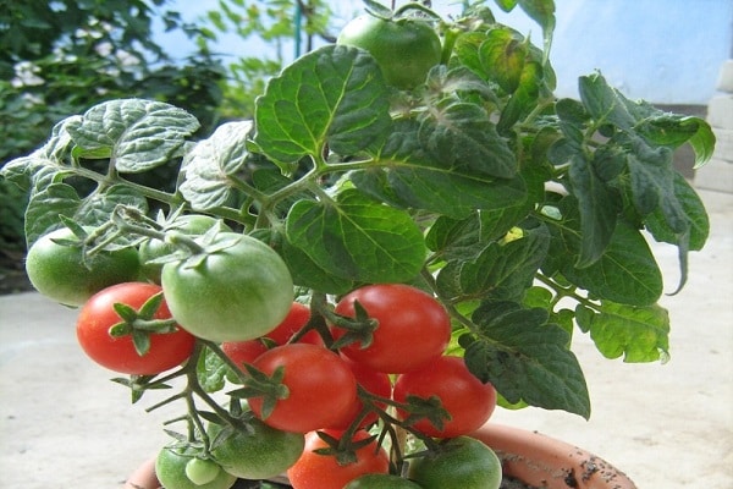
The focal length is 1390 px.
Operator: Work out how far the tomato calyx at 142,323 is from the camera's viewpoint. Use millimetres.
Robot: 357 millimetres
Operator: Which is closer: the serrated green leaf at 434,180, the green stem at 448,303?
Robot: the serrated green leaf
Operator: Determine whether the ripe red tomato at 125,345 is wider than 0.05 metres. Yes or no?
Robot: no
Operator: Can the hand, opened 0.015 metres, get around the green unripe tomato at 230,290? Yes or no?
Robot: no
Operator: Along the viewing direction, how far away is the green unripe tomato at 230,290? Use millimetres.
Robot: 338 millimetres
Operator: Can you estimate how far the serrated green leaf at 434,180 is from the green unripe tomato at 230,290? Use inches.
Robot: 2.7 inches
